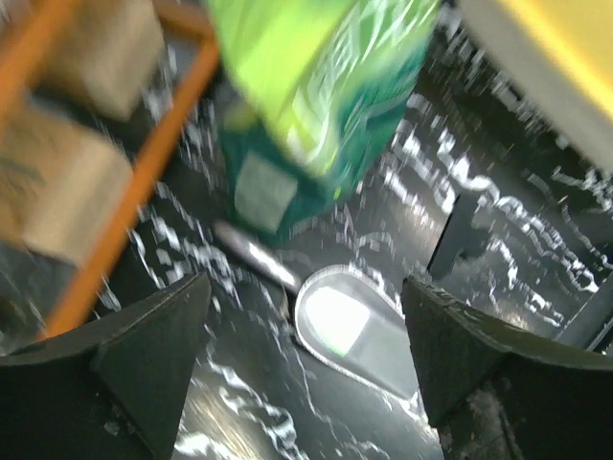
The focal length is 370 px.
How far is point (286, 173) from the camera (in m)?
0.285
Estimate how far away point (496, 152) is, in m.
0.432
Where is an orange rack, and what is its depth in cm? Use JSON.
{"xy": [29, 45], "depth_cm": 22.3}
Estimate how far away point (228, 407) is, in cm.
33.6
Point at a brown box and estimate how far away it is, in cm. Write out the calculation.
Location: (64, 176)
Edges: (32, 249), (77, 124)
Span in the image = √((77 - 32)² + (249 - 124)²) = 133 px
True span ≈ 10.6 cm
Distance from the camera = focal length · true span / span in the image = 370 · 10.6 / 133 = 29.5 cm
